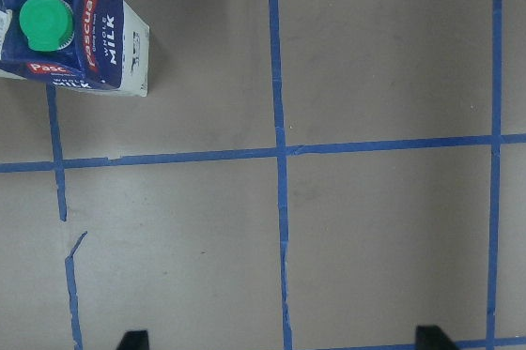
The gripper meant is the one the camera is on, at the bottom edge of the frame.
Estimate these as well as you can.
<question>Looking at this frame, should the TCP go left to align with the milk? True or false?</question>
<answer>true</answer>
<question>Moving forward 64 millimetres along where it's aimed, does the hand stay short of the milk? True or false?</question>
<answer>true</answer>
